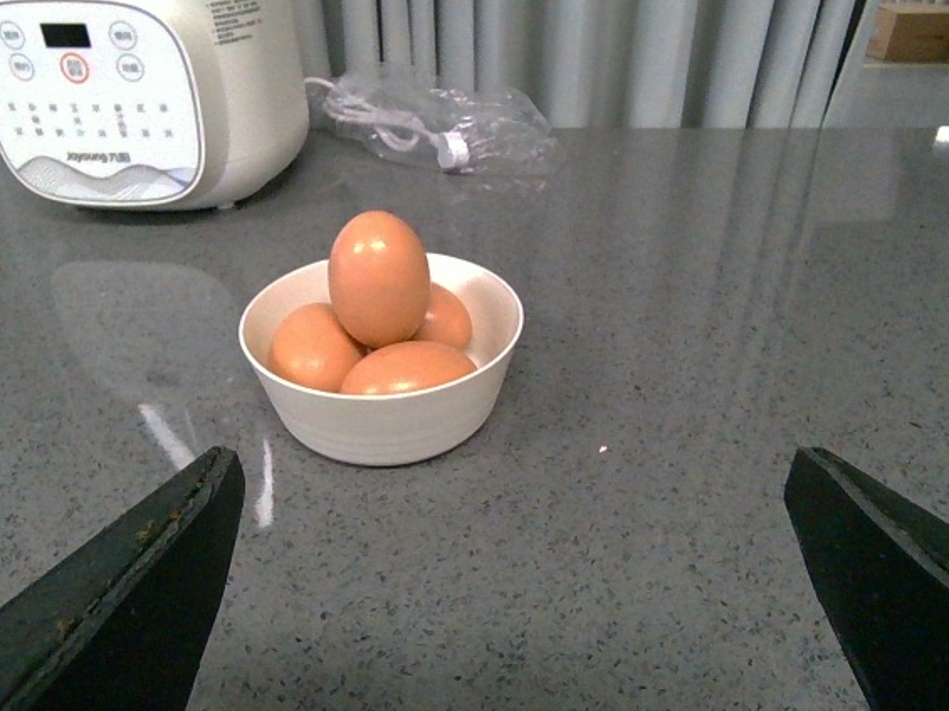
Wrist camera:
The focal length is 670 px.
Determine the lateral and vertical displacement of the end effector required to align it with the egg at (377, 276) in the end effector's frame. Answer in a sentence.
Shift 3.6 centimetres left and 4.7 centimetres down.
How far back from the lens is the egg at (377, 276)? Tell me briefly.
Roughly 26.0 centimetres from the viewpoint.
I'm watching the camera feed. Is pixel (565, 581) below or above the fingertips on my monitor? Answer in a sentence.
Pixel (565, 581) appears below the fingertips in the image.
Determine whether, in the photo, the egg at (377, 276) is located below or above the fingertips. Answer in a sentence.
In the photo, the egg at (377, 276) is above the fingertips.
